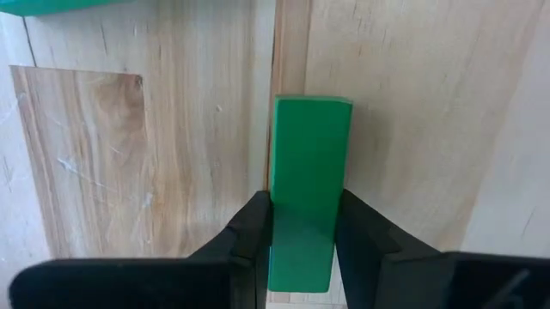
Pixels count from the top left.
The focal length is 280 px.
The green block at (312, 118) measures 2.3 cm across.
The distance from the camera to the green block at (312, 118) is 8.5 cm.
